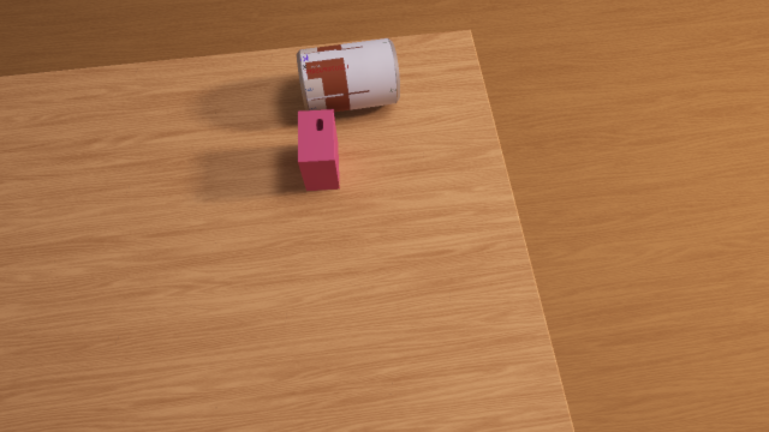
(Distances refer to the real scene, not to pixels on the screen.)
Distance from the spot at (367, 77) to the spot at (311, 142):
10.1 cm
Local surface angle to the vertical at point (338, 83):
43°
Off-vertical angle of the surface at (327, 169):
0°
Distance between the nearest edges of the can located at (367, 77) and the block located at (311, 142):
2.3 cm
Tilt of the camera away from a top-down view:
23°
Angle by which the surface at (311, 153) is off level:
0°
